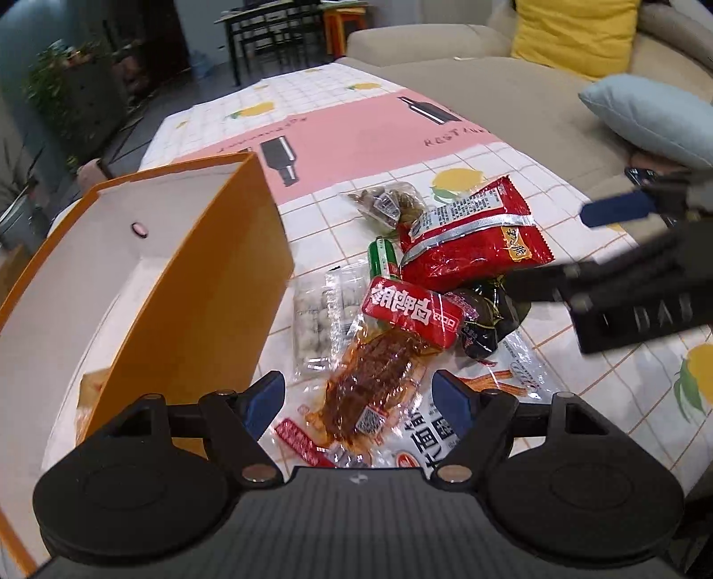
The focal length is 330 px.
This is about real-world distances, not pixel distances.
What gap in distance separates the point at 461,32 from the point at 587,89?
795 millimetres

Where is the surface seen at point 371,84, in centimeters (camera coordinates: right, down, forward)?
(2.8, -48.3, 64.1)

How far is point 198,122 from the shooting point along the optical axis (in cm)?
66.8

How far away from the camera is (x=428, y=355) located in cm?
20.1

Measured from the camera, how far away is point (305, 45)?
114.19 inches

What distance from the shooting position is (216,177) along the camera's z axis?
0.234m

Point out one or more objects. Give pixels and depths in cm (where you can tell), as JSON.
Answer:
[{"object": "big red bag", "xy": [472, 235], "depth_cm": 22.5}, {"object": "green stick", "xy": [381, 258], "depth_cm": 26.2}, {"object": "dark packet", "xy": [485, 324], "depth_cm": 20.8}, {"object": "yellow cushion", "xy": [575, 40]}, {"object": "open orange box", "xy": [187, 285], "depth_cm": 15.8}]

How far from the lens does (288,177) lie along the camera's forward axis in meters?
0.405

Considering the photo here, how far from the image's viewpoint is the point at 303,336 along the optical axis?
233 mm

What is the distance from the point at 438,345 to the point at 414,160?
0.942 ft

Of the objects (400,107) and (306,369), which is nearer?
(306,369)

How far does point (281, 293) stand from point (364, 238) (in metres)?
0.095

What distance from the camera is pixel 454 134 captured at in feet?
1.408

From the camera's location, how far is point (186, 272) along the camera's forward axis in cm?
15.8

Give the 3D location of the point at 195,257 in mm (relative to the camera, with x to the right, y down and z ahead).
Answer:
(-88, -22, 163)

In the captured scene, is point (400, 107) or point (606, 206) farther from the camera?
point (400, 107)

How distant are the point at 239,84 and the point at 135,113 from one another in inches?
64.50

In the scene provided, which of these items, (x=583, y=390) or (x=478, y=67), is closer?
(x=583, y=390)
